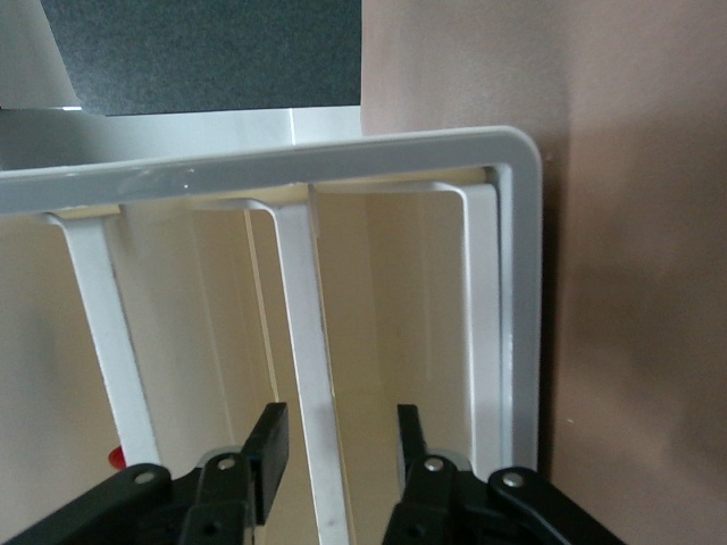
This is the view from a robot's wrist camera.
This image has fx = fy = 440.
What distance separates the surface at [703, 102] from the camera in m? Number only.
Answer: 0.098
How far are the surface at [703, 102] and the surface at [227, 380] from each other in m? Number only.
Answer: 0.228
What's the camera depth reading for the surface at [42, 245] in m? Number only.
Answer: 0.180
is the surface at [435, 127] further away than 0.39 meters from cam
Answer: nope
Which sits in front relative to the camera, the surface at [227, 380] or the surface at [135, 344]?
Answer: surface at [135, 344]
Now find how far the surface at [592, 124] is from the surface at [42, 245]. Report lengths in m. Number only.
Answer: 0.212
For this image, determine the depth of the surface at [592, 124]. Report lengths in m. Number only.
Answer: 0.136
